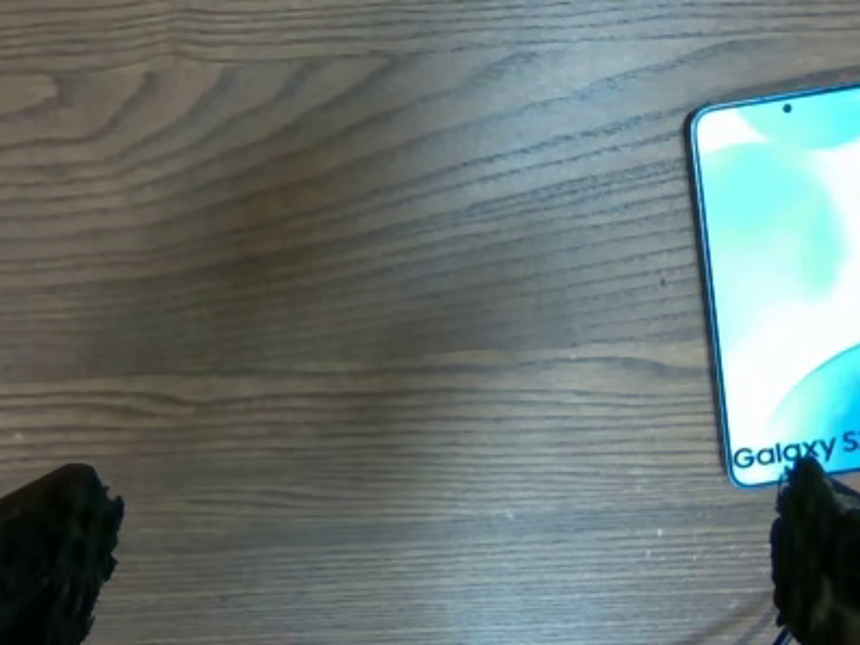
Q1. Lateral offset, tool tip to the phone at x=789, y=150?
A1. Maybe 13.1 cm to the right.

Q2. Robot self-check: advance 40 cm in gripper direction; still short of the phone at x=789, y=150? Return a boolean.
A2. False

